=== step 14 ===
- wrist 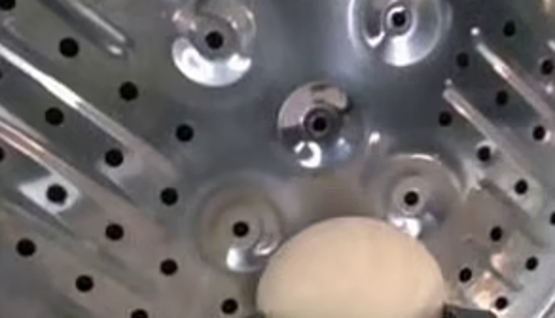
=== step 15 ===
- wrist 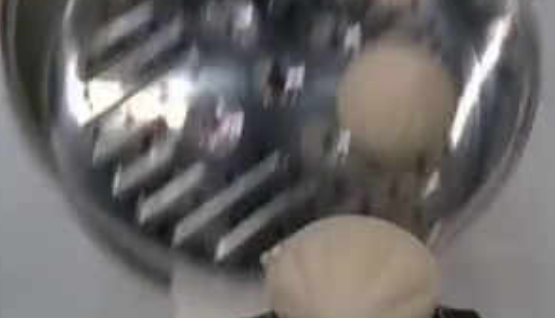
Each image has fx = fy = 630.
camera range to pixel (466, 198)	0.331 m.
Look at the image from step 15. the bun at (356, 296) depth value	0.219 m.
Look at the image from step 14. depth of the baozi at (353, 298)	0.221 m.
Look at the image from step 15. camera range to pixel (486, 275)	0.539 m.
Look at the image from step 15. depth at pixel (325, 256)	0.227 m.
